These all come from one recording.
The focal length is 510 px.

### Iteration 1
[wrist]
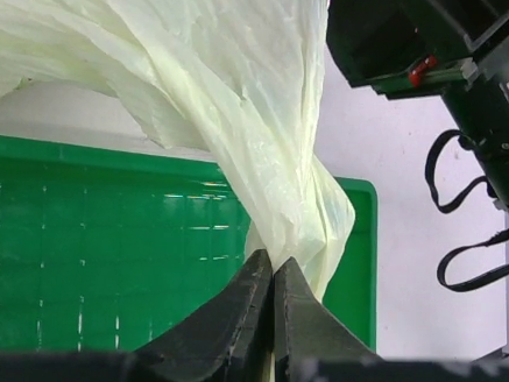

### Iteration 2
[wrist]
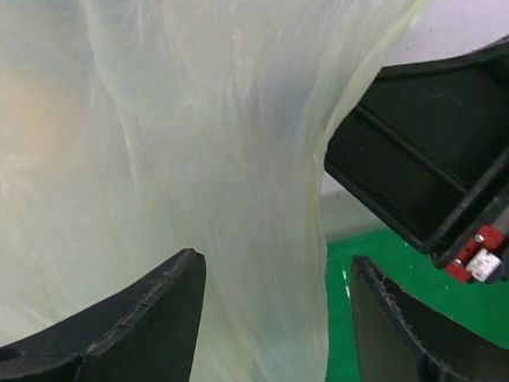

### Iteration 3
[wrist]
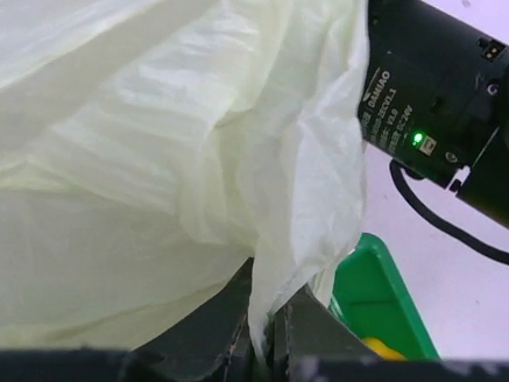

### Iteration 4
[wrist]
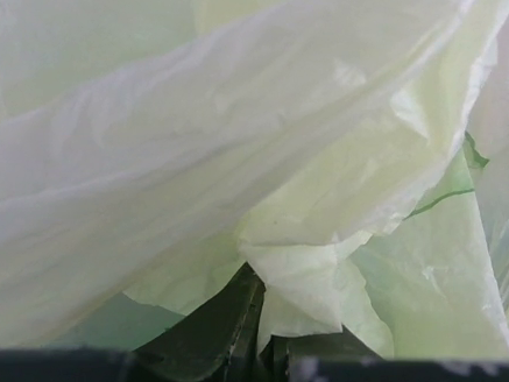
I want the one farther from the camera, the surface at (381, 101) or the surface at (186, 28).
The surface at (186, 28)
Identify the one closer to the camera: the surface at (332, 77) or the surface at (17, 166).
The surface at (332, 77)
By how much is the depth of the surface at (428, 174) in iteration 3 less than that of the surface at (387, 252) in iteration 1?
16.7 inches
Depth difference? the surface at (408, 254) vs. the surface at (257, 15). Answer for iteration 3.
9.1 inches
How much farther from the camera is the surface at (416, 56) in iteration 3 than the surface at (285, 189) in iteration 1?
1.2 inches
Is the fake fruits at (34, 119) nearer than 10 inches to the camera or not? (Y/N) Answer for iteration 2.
N
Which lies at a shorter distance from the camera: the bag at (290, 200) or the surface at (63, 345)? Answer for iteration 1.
The bag at (290, 200)
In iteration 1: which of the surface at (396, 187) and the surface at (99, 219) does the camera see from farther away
The surface at (396, 187)
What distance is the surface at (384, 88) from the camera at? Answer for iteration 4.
5.2 inches
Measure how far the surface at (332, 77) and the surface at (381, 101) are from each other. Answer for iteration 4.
0.6 inches
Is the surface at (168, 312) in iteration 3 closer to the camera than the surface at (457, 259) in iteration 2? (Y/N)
N
